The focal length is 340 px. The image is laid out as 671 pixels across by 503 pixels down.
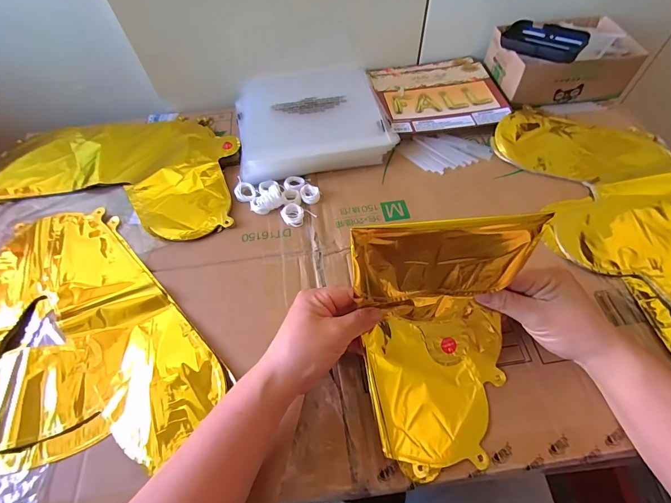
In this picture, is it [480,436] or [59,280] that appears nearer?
[480,436]

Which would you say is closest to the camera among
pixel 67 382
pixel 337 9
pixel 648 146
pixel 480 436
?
pixel 480 436

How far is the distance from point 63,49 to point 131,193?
0.48 metres

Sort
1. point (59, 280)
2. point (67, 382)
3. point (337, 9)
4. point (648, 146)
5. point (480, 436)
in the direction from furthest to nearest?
point (337, 9), point (648, 146), point (59, 280), point (67, 382), point (480, 436)

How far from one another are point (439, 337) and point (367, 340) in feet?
0.24

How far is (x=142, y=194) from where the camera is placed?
19.10 inches

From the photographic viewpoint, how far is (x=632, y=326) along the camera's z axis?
36.3 centimetres

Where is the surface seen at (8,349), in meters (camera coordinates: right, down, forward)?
(-0.371, 0.111, 0.380)

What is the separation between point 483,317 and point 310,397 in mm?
190

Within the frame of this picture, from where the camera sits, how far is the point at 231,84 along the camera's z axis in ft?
2.18

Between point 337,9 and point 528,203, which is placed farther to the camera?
point 337,9

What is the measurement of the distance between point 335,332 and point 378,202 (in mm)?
226

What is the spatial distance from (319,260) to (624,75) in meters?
0.54

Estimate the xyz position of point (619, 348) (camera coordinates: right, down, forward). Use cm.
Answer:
(23.3, 8.0, 28.5)

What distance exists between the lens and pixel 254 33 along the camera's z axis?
0.68 meters

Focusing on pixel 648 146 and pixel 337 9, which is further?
pixel 337 9

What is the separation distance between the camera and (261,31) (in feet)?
2.23

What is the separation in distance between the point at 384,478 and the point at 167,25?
31.00 inches

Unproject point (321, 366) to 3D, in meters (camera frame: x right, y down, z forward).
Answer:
(-0.012, 0.096, 0.285)

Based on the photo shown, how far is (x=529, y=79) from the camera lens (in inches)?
20.32

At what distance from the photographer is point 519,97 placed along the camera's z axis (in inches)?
21.15

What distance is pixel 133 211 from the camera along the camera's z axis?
1.551 ft

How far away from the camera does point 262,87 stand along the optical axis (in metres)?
0.59
